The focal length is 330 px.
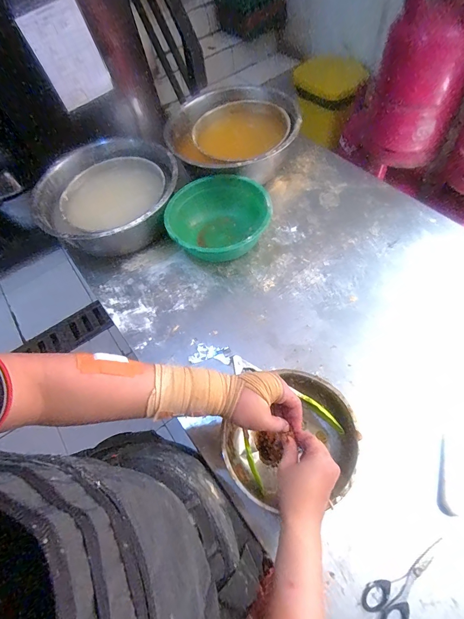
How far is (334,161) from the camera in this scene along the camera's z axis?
0.977m

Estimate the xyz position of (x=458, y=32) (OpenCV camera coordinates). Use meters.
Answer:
(0.689, -0.844, 0.996)

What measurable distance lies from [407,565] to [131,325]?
668mm

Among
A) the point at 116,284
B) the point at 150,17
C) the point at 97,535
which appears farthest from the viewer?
the point at 150,17

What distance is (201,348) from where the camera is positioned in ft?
2.331

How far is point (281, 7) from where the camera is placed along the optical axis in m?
2.144

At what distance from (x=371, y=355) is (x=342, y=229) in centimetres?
34.3

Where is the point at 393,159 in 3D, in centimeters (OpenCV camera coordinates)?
(65.4, -60.8, 132.7)

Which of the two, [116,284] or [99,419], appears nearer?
[99,419]

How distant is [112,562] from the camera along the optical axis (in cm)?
17.7

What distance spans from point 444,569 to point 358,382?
0.296 m

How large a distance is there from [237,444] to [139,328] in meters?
0.349

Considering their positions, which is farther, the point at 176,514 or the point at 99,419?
the point at 99,419

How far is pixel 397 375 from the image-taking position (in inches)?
25.26

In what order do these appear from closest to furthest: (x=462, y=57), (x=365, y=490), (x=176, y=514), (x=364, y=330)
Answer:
1. (x=176, y=514)
2. (x=365, y=490)
3. (x=364, y=330)
4. (x=462, y=57)

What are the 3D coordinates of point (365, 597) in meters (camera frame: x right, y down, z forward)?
(0.195, 0.420, 0.477)

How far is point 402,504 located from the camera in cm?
53.1

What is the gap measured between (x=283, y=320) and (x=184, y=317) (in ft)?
0.746

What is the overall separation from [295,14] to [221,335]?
8.098ft

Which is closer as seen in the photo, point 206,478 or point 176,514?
point 176,514

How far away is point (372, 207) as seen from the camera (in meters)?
0.867

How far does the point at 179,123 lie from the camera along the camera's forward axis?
106.2 centimetres

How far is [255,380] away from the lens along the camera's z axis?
0.473 meters
